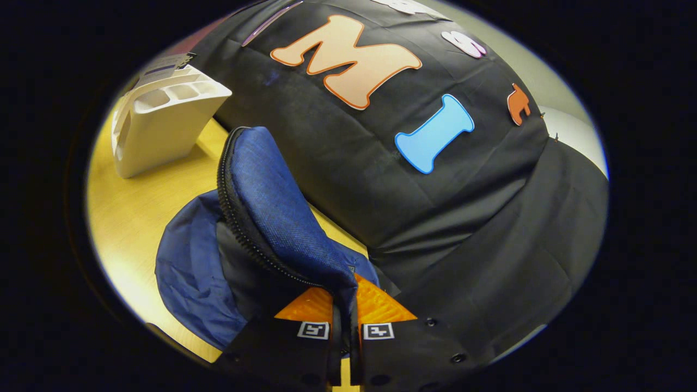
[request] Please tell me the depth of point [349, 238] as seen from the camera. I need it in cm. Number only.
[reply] 59.5
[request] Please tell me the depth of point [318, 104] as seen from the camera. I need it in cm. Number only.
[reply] 41.8
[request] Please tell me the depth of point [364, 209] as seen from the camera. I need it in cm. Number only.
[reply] 55.1
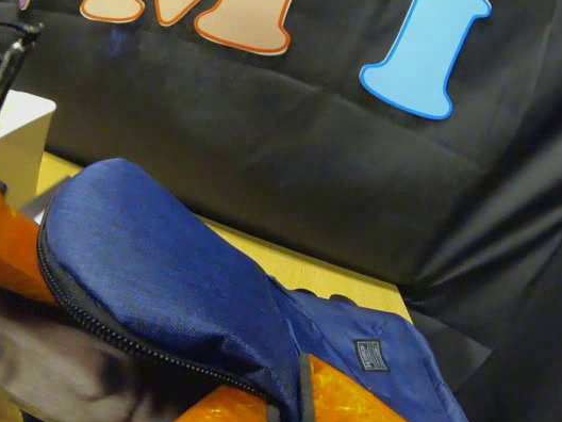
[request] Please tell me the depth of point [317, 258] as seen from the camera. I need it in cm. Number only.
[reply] 62.1
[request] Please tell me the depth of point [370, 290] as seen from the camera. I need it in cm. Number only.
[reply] 58.9
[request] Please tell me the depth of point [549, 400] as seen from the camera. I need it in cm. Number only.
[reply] 42.4
